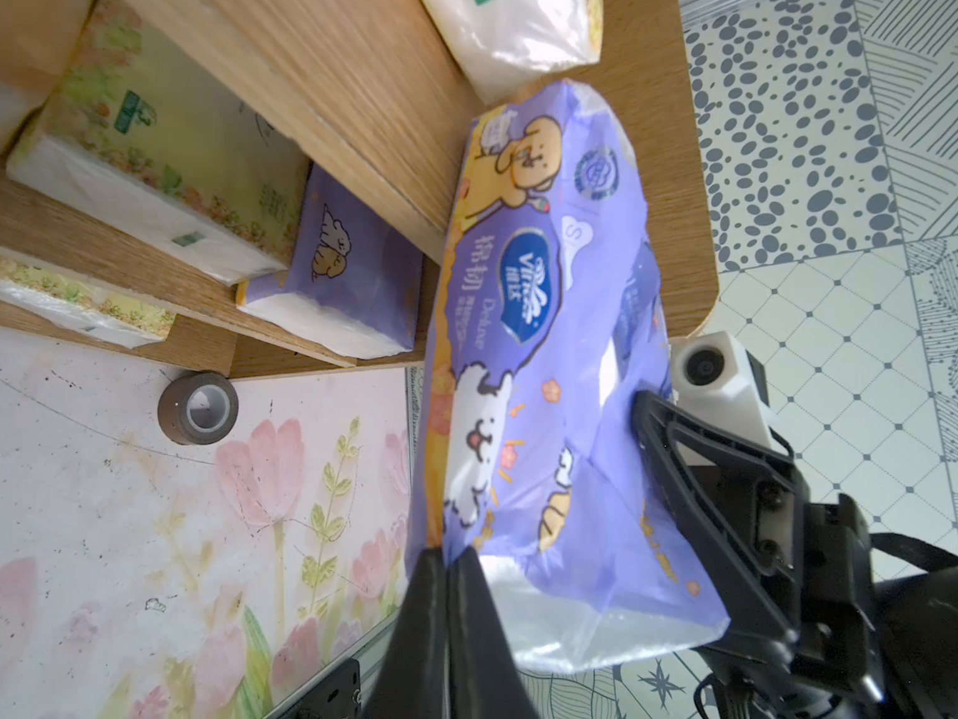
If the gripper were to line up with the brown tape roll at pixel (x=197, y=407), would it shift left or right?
Left, I think.

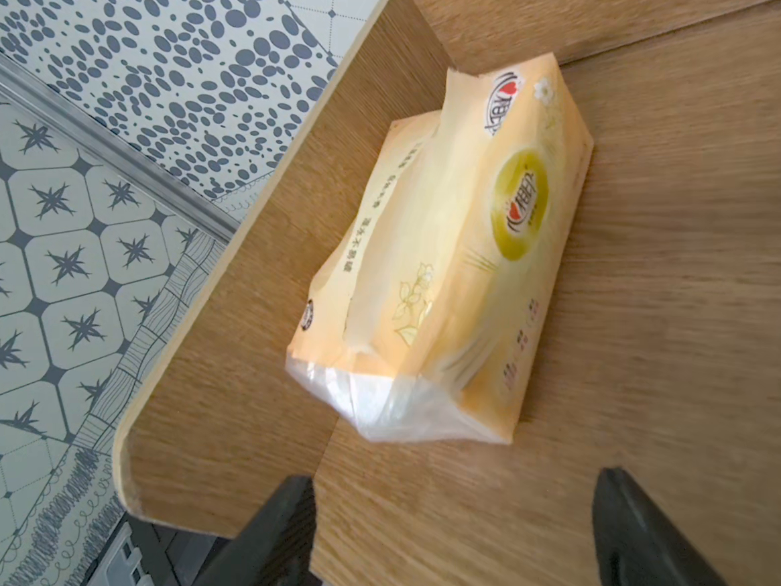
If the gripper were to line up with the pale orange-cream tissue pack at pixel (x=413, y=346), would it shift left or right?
Left, I think.

